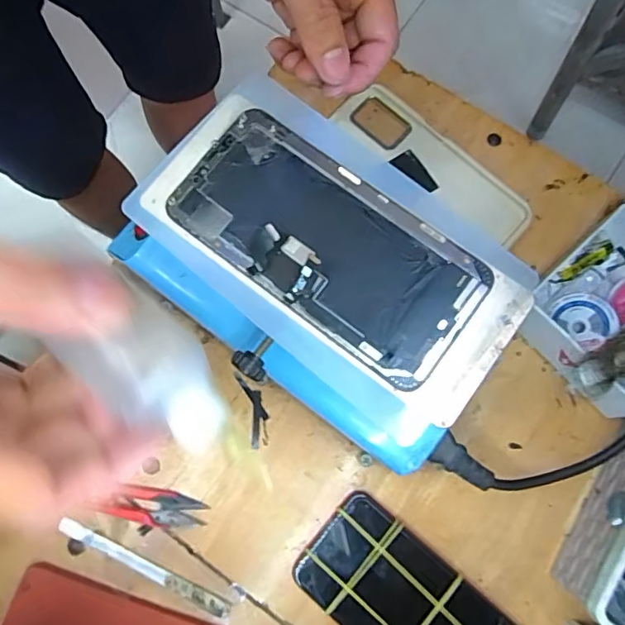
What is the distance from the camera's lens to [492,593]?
0.342 m

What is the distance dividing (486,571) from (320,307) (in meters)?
0.226

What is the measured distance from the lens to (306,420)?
37.8cm

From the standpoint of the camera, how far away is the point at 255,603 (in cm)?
34.5

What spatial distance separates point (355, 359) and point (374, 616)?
0.191 m

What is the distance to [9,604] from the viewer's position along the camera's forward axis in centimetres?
34.8

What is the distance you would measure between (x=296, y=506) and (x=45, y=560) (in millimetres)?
172

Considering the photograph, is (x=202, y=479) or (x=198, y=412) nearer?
(x=198, y=412)

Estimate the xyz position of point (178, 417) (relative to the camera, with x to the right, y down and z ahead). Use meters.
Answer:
(-0.045, 0.035, 0.174)

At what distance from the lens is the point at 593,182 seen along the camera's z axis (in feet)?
1.352

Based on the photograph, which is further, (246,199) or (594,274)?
(594,274)

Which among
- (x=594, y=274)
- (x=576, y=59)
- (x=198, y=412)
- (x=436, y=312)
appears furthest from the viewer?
(x=576, y=59)

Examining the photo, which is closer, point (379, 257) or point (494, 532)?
point (379, 257)

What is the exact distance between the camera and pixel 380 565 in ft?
1.114

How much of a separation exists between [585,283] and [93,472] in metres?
0.353

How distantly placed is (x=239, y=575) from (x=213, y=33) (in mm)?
672

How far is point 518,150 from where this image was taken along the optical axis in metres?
0.418

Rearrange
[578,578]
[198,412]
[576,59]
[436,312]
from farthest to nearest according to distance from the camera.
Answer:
[576,59] > [578,578] > [436,312] > [198,412]

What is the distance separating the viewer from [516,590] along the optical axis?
0.342 metres

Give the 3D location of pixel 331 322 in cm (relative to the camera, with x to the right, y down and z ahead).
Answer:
(0.9, 0.5, 25.1)

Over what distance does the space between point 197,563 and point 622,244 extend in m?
0.373

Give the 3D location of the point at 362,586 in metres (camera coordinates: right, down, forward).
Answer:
(0.032, 0.176, 0.337)

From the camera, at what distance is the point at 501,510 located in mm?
355
